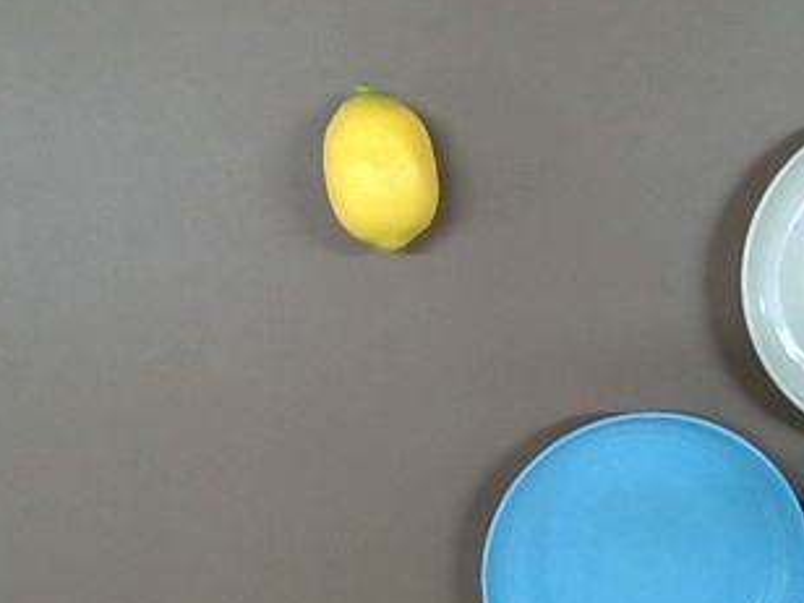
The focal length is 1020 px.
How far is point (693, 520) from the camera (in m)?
0.611
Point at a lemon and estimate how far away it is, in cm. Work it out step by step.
Pixel: (379, 155)
Opposite edges: (381, 92), (381, 246)
Span in pixels = 246 − 92 = 154 px
Real span ≈ 8.4 cm
Depth = focal length × real span / span in pixels = 1020 × 8.4 / 154 = 55.6 cm
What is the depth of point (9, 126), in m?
0.602
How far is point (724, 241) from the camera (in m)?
0.605
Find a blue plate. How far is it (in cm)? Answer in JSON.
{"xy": [646, 559], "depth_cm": 61.4}
